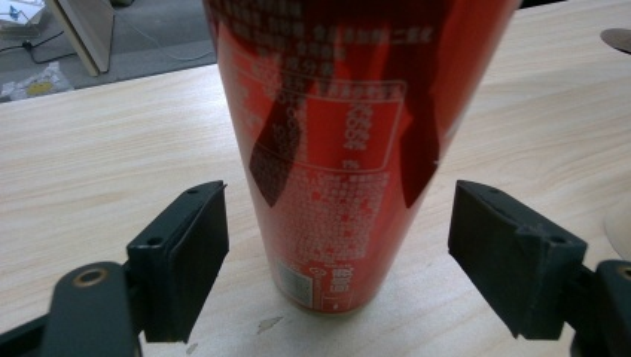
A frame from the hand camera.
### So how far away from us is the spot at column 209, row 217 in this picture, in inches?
Around 3.3 in.

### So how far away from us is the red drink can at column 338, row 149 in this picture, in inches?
Around 2.2 in.

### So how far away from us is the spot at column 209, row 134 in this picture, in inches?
Around 8.2 in.

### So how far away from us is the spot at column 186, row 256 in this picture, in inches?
Around 2.8 in.

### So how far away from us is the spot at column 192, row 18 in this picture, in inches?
Around 63.4 in.

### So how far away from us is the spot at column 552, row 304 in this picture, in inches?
Around 2.7 in.

